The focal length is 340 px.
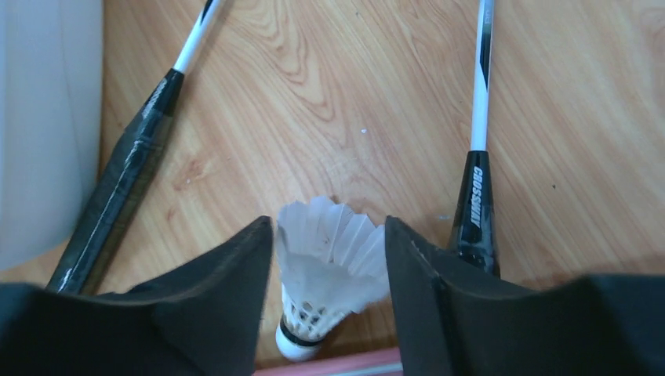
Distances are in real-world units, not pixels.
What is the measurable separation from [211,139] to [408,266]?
168 millimetres

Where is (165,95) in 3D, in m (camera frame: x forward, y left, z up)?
(0.209, 0.102, 0.057)

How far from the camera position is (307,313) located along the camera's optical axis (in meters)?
0.17

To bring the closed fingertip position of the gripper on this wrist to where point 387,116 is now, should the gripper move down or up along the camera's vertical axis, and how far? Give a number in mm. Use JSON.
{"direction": "up", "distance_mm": 57}

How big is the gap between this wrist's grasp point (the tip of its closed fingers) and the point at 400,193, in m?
0.06

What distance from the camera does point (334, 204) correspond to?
7.49 inches

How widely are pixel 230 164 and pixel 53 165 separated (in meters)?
0.10

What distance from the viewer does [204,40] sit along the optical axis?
21.9cm

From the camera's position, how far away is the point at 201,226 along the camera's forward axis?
0.715 ft

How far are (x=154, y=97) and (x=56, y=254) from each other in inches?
5.84

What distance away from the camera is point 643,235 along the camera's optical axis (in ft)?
0.51

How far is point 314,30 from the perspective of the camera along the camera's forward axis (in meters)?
0.20

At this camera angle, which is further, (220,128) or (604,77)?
(220,128)

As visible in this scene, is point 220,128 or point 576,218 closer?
point 576,218

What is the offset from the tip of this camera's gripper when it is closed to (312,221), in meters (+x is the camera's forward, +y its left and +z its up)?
(0.025, 0.003, 0.000)

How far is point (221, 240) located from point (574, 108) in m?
0.21

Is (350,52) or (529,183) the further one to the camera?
(350,52)

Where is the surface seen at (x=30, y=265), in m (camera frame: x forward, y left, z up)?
(0.255, 0.229, -0.061)

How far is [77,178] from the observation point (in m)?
0.21

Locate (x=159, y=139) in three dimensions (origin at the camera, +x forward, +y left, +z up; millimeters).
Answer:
(215, 109, 30)

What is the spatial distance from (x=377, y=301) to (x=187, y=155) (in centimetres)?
15.2

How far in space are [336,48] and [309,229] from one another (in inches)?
4.19

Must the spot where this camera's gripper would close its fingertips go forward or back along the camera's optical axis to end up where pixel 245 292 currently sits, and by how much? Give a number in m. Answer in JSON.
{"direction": "back", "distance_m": 0.053}

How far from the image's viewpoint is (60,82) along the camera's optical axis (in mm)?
197

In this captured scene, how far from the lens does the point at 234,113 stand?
213 mm
